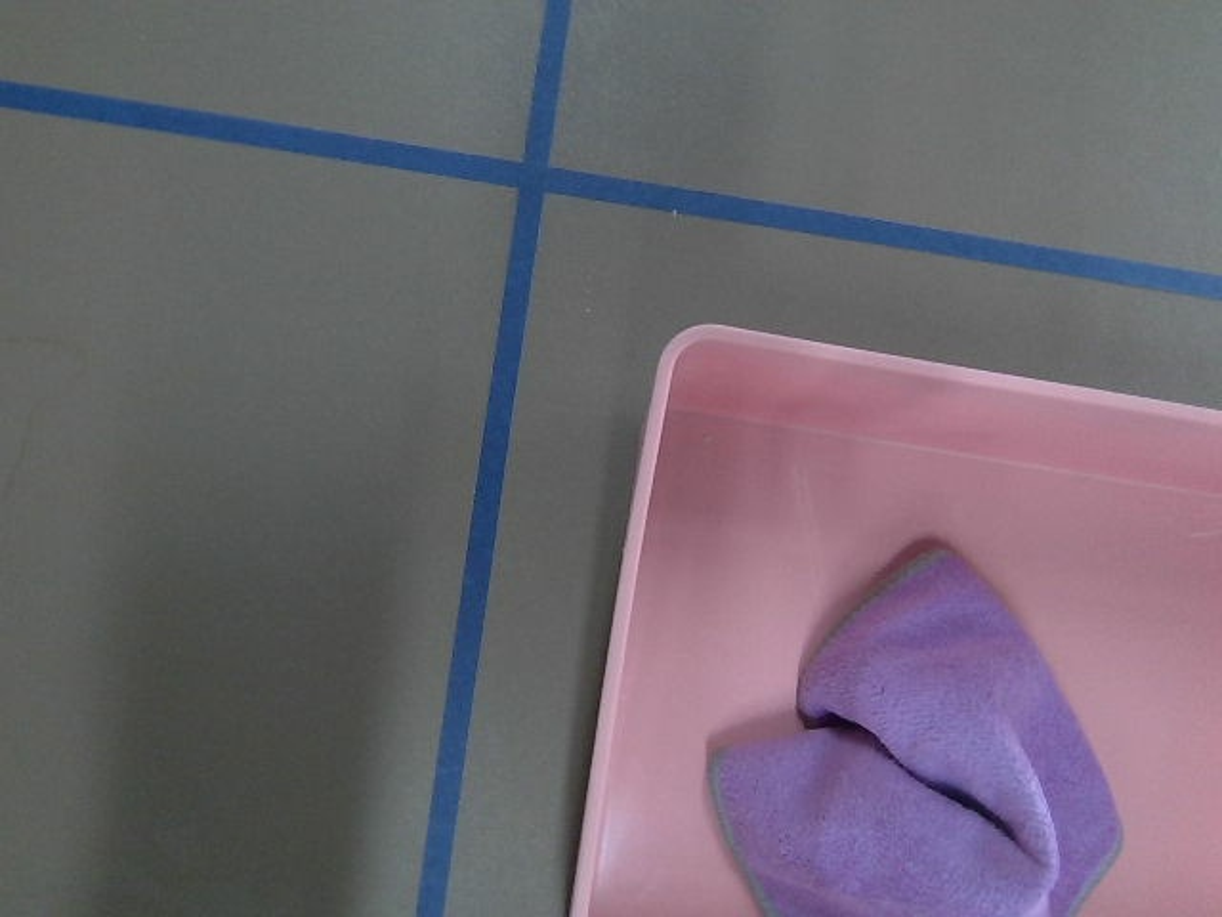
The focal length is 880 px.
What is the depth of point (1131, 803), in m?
0.35
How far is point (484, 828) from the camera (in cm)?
33.1
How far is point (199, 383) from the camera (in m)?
0.33
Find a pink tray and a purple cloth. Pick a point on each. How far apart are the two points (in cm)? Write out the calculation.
Pink tray: pixel (640, 652), depth ~ 33.7 cm
Purple cloth: pixel (917, 755), depth ~ 29.4 cm
Gap in the image plane ~ 9.4 cm
Depth gap = 33.7 - 29.4 = 4.3 cm
Straight-line distance = sqrt(gap in the image plane**2 + depth gap**2) = sqrt(9.4**2 + 4.3**2) = 10.3 cm
